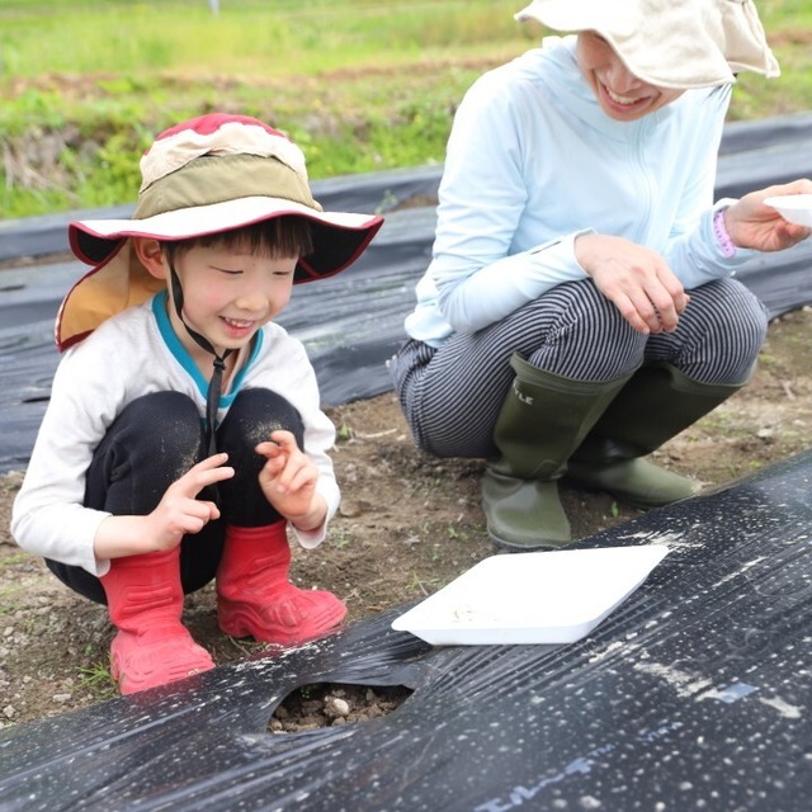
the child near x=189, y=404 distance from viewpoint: 70.2 in.
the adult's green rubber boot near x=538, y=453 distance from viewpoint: 83.4 in.
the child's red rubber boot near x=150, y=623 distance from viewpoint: 70.1 in.
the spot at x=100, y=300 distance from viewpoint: 70.2 in.
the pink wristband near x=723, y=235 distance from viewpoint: 80.3 in.
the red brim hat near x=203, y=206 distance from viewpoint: 67.3 in.
